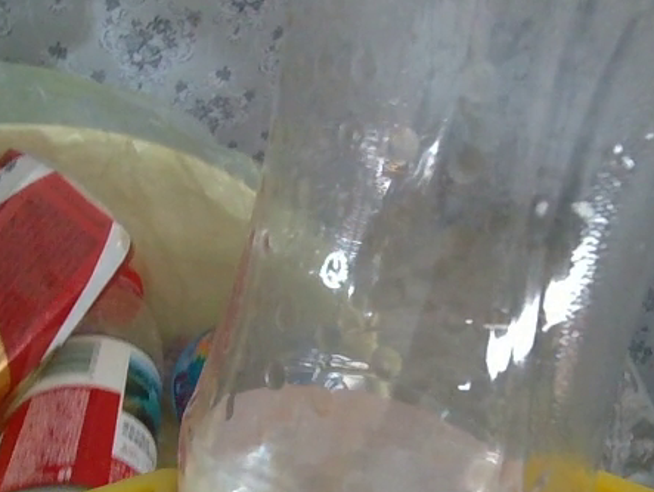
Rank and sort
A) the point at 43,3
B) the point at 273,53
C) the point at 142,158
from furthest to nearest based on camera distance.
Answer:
the point at 273,53, the point at 43,3, the point at 142,158

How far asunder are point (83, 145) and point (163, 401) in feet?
0.41

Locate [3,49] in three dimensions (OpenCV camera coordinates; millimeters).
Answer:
(-215, -130, 398)

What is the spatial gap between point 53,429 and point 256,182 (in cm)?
14.6

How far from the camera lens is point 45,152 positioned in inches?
10.47

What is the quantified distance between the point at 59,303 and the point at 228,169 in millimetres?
103

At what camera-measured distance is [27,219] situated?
0.23m

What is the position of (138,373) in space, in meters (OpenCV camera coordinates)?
(-0.085, 0.057, 0.261)

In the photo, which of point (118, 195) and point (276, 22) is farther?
point (276, 22)

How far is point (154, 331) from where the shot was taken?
0.31 m

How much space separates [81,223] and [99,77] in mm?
240

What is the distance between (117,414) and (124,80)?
29.5 cm

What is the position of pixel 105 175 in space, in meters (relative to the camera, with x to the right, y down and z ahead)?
(-0.107, -0.034, 0.286)

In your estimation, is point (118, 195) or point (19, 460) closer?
point (19, 460)

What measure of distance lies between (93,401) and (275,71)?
1.051 ft

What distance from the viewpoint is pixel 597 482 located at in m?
0.08

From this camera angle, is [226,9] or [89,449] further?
[226,9]

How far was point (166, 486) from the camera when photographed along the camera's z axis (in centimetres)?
7.9

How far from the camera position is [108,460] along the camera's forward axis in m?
0.21

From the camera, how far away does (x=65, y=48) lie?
408mm

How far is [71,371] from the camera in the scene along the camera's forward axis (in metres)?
0.24

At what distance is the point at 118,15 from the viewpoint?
0.40 meters

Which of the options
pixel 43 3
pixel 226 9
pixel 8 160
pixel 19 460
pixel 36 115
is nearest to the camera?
pixel 19 460
